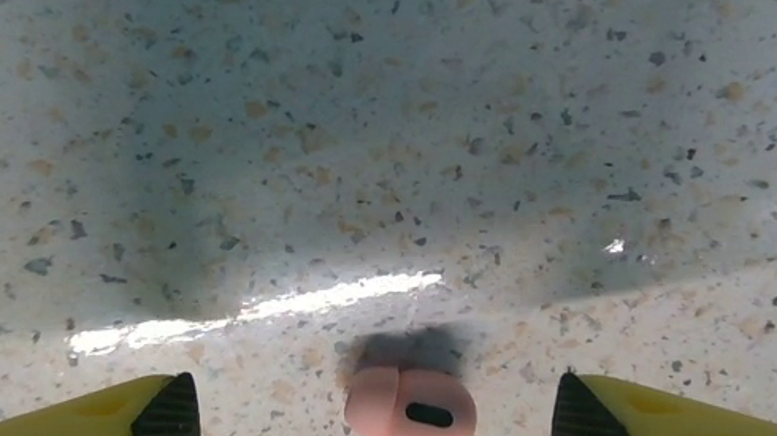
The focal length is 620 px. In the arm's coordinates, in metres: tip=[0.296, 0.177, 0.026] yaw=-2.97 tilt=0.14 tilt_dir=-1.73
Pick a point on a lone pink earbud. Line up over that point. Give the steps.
Lone pink earbud: pixel (408, 411)
Going straight down, the gripper lands at: (369, 341)
Gap right in the image ≈ 0.006 m
Gap up in the image ≈ -0.008 m
Image right, in the arm's axes = (cos(yaw), sin(yaw)) = (cos(-2.97), sin(-2.97)) = (-0.985, -0.171)
Image up, in the arm's axes = (-sin(yaw), cos(yaw)) = (0.171, -0.985)
Move = gap right × image right + gap up × image up = 0.006 × (-0.985, -0.171) + (-0.008) × (0.171, -0.985) = (-0.007, 0.007) m
New position = tip + move = (0.296, 0.177) + (-0.007, 0.007) = (0.289, 0.184) m
Length of the move = √((-0.007)² + 0.007²) = 0.010 m
Lined up before the move (within 0.02 m)? 0.010 < 0.02, so yes
